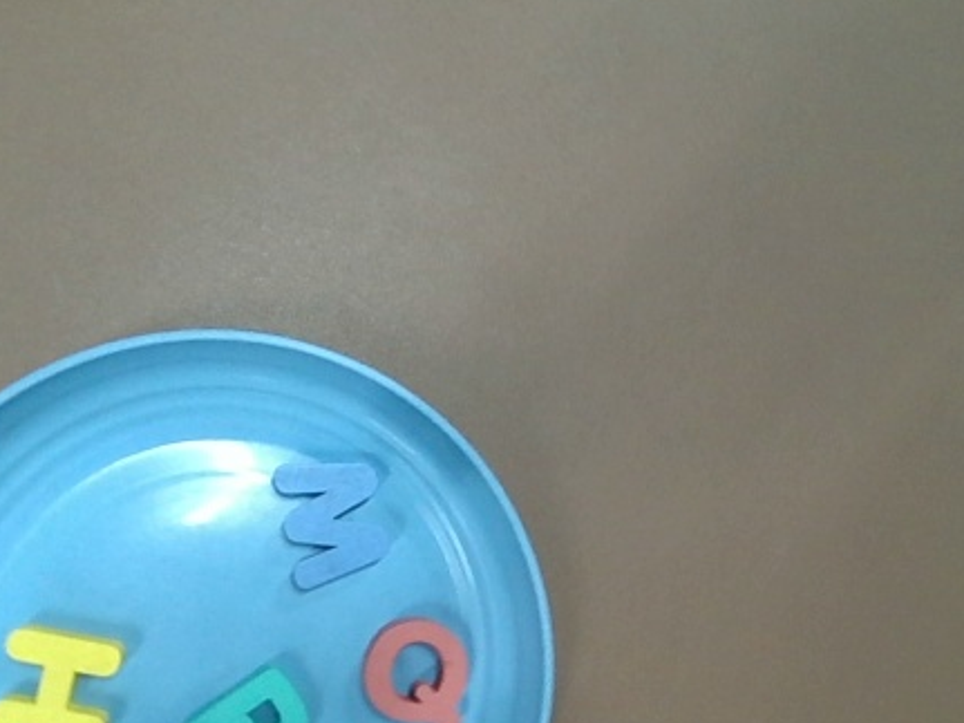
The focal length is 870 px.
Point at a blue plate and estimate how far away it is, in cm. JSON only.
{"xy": [115, 500], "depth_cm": 25.8}
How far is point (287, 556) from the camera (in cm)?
26.9
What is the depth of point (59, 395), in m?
0.243
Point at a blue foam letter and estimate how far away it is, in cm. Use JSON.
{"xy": [356, 545], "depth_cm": 27.1}
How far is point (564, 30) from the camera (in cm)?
30.3
